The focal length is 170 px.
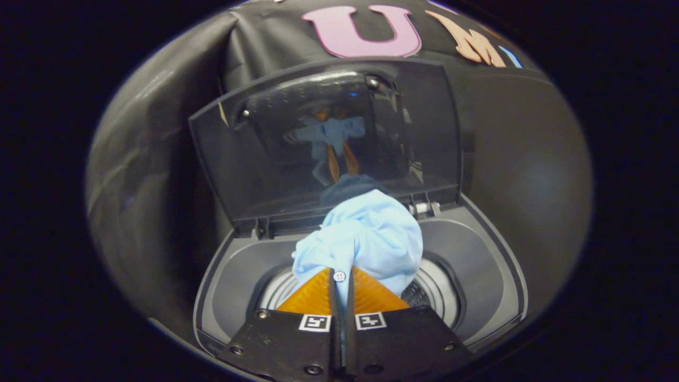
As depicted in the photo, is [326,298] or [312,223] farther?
[312,223]

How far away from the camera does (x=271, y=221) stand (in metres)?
0.224

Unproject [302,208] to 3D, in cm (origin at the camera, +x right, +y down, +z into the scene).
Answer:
(-5.4, 1.5, 21.8)

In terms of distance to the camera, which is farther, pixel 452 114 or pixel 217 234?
pixel 217 234

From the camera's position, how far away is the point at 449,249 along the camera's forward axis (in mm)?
182

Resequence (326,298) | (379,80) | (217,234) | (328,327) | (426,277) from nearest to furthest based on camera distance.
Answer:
(328,327) → (326,298) → (379,80) → (426,277) → (217,234)

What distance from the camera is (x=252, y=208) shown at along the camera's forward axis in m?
0.219

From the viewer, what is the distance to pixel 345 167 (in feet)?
0.631

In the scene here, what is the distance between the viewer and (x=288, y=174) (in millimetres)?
195

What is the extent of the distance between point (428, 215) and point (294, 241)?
17.3 centimetres

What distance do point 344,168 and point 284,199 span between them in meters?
0.087

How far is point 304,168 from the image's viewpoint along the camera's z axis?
192 mm

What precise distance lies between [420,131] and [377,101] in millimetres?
61

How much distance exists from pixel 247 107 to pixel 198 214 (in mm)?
220

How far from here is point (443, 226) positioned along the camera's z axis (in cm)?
18.5

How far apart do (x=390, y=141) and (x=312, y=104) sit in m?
0.095

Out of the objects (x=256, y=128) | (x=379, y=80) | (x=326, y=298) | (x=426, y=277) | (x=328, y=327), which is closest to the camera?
(x=328, y=327)

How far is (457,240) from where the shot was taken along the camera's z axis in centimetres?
17.3

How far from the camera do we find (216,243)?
9.68 inches

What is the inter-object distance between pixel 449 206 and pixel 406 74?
0.196m

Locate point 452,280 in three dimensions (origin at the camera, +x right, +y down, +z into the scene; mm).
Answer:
(137, 121, 165)

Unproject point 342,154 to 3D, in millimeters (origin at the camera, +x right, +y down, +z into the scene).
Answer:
(-1, -55, 184)

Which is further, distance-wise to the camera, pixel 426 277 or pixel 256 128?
pixel 426 277
